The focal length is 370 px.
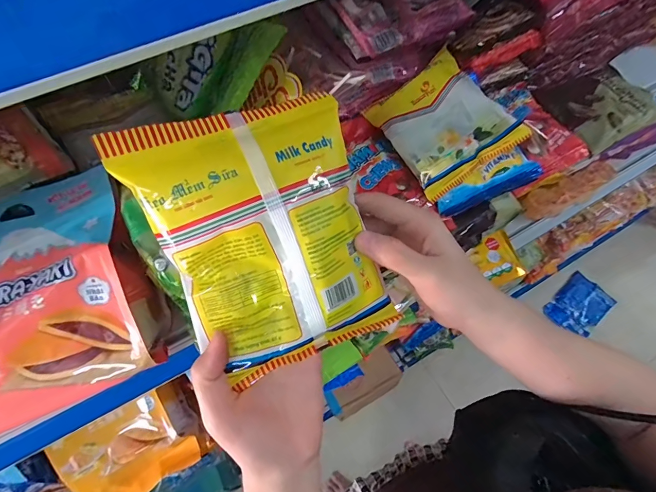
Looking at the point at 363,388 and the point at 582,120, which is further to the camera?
the point at 363,388

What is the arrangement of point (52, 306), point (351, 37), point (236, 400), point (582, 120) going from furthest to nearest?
point (582, 120) > point (351, 37) > point (52, 306) > point (236, 400)

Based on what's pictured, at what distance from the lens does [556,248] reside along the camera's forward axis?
4.241 feet

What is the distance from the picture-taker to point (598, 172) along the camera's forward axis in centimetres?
90.5

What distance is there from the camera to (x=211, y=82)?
400mm

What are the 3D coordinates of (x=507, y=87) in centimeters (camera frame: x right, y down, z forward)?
(26.7, -23.6, 54.9)

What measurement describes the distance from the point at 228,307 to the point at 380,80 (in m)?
0.333

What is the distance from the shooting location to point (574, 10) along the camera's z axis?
0.505 meters

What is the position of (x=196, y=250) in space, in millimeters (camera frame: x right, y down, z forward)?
(-73, 2, 206)

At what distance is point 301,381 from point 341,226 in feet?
0.364

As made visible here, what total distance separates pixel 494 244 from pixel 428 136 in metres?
0.474

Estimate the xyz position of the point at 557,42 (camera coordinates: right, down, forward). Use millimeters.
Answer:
(339, -300, 545)

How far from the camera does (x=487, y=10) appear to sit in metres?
0.461

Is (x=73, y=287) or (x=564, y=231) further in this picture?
(x=564, y=231)

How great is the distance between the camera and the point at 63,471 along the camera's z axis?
59.0cm

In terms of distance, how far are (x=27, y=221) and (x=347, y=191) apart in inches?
12.93

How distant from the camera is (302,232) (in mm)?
212

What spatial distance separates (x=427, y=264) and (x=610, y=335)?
221.1 cm

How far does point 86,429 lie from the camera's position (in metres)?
0.603

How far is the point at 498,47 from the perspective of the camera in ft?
1.563

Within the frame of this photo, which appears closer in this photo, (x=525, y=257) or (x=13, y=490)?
(x=13, y=490)

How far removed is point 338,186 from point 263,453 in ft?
0.556

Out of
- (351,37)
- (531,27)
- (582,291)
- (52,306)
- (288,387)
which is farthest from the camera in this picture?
(582,291)
